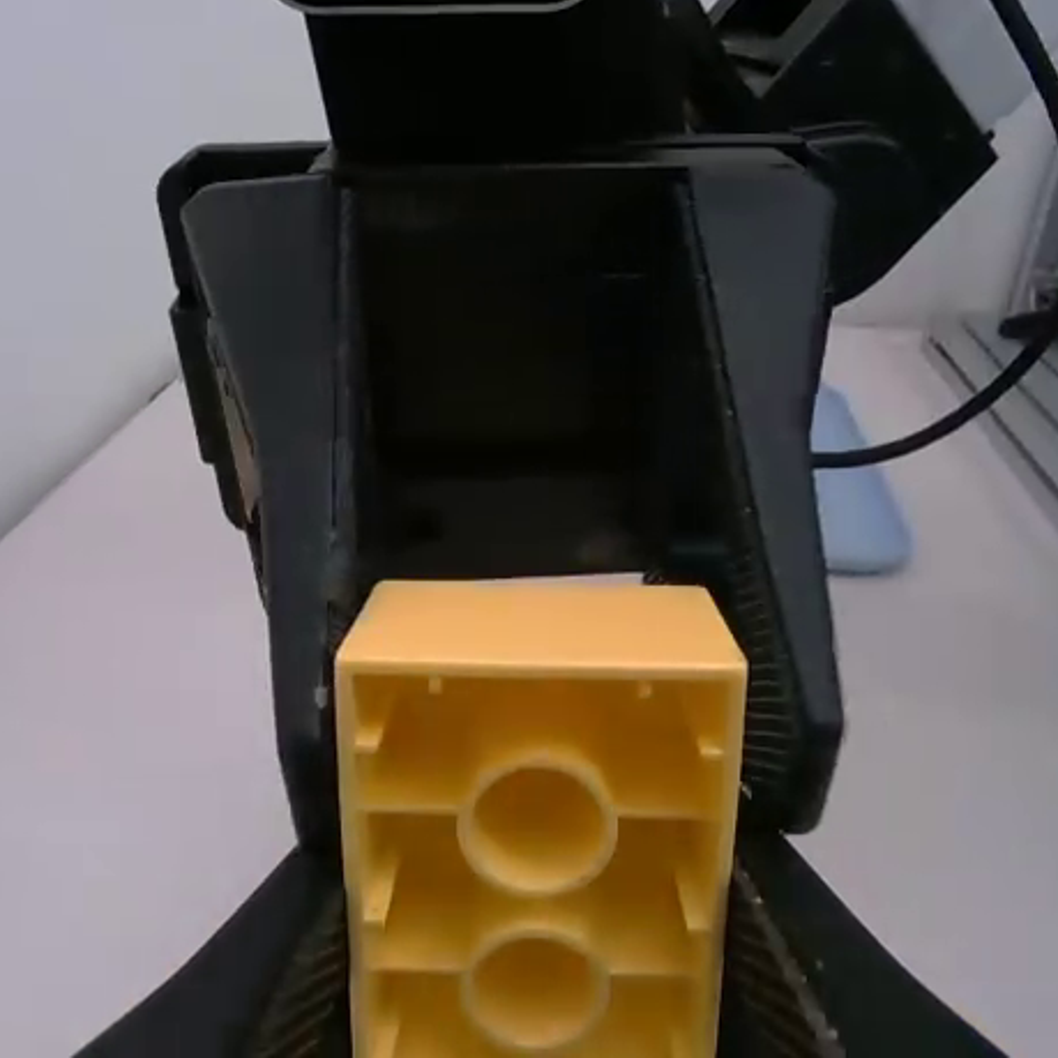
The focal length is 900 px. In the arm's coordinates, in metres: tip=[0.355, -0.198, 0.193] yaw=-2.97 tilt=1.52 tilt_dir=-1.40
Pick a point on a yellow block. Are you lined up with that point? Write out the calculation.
Yellow block: at (542, 840)
Spot straight below the gripper: (536, 840)
Offset right in the picture ≈ 0.001 m
Offset up in the picture ≈ -0.012 m
Picture right, in the arm's axes = (cos(yaw), sin(yaw)) = (cos(-2.97), sin(-2.97)) = (-0.985, -0.171)
Picture up, in the arm's axes = (-sin(yaw), cos(yaw)) = (0.171, -0.985)
Move = offset right × picture right + offset up × picture up = 0.001 × (-0.985, -0.171) + (-0.012) × (0.171, -0.985) = (-0.003, 0.012) m
Target = tip + move = (0.355, -0.198) + (-0.003, 0.012) = (0.352, -0.186) m
Length of the move = √((-0.003)² + 0.012²) = 0.012 m
Lined up (within 0.02 m)? 0.012 < 0.02, so yes
